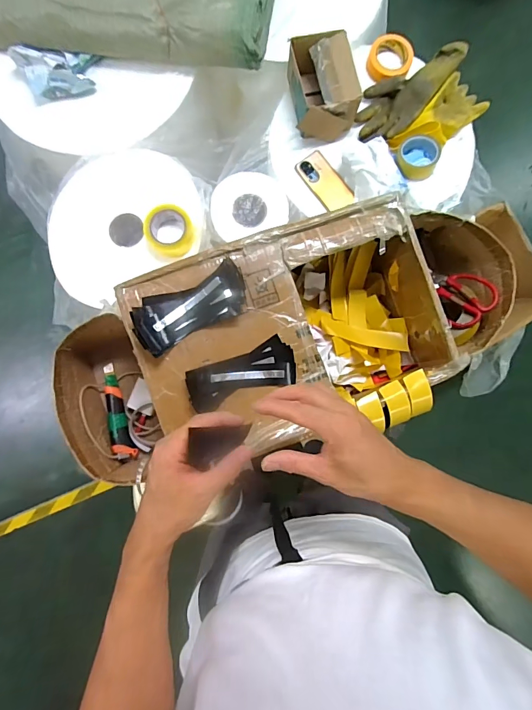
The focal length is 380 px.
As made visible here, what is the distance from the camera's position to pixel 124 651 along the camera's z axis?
0.350 m

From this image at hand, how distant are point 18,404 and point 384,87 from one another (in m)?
1.539

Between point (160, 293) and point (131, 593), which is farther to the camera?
point (160, 293)

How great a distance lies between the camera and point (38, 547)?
4.944ft

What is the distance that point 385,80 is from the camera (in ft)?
3.097

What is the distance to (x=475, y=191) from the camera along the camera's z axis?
117.1cm

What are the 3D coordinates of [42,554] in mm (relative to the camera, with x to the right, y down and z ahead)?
(-879, 783, 1511)

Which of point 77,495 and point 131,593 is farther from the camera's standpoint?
point 77,495

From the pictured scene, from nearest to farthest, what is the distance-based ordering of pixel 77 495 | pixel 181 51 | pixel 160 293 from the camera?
pixel 160 293 → pixel 181 51 → pixel 77 495

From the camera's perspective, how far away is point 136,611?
35.9cm

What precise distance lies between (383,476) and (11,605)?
69.66 inches

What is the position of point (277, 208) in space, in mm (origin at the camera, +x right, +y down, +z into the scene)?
(28, -353, 928)

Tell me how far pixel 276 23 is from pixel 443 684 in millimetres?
1391

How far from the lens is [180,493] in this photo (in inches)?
15.10

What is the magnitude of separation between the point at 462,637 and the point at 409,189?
2.845 feet

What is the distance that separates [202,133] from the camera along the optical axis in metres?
1.047

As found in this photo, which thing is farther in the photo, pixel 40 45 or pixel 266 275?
pixel 40 45

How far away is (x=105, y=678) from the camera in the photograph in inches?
13.61

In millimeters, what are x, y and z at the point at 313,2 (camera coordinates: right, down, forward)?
(125, -929, 1012)

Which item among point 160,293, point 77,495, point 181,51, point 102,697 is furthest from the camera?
point 77,495

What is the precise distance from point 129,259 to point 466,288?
74.9 cm

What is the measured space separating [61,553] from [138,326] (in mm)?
1462

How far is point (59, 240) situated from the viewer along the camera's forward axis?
0.919m
